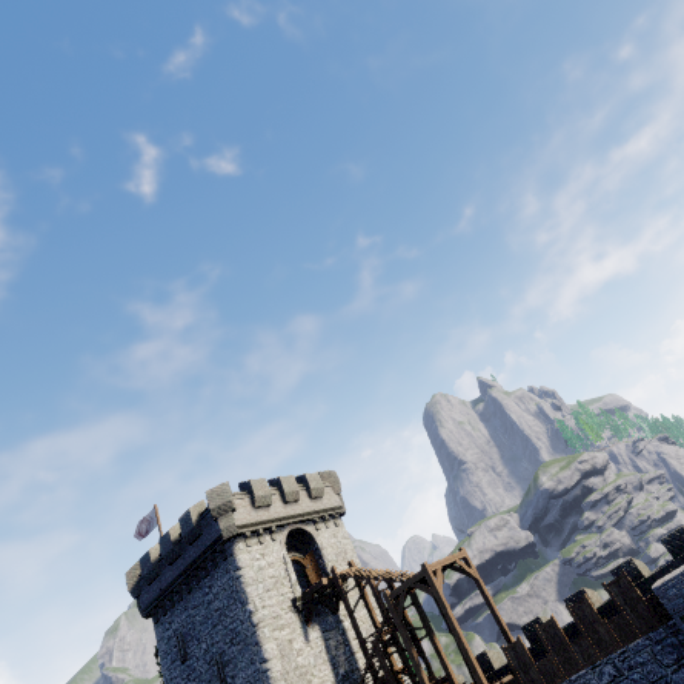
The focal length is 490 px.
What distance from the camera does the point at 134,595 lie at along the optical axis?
3746cm

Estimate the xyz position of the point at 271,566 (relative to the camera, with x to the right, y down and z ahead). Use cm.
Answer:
(-398, 1360, 3316)

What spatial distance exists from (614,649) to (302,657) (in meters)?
17.3

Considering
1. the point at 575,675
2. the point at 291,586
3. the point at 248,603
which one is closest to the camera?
the point at 575,675

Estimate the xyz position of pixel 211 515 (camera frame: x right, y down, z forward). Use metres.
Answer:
(-7.79, 10.56, 33.67)

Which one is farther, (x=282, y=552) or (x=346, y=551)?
(x=346, y=551)

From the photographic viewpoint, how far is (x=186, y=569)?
34597 millimetres

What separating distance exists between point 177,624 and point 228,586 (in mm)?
5625

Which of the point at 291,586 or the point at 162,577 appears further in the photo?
the point at 162,577

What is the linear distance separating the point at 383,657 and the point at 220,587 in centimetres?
1085

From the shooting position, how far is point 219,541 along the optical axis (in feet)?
108

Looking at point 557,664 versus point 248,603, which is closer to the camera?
point 557,664

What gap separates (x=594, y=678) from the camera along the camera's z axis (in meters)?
21.3

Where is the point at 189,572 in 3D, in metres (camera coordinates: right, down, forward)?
(-9.15, 14.18, 34.42)

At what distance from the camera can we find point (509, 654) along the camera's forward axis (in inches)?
937

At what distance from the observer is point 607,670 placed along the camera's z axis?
20942mm

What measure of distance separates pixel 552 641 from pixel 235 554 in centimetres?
1851

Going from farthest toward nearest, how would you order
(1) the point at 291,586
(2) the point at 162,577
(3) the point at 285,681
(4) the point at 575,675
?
(2) the point at 162,577 → (1) the point at 291,586 → (3) the point at 285,681 → (4) the point at 575,675

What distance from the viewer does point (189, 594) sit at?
34750 millimetres

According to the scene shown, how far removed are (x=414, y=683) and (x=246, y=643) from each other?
376 inches

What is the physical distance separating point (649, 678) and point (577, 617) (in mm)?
3147

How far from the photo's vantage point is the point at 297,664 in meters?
30.0

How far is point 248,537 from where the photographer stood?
33152mm
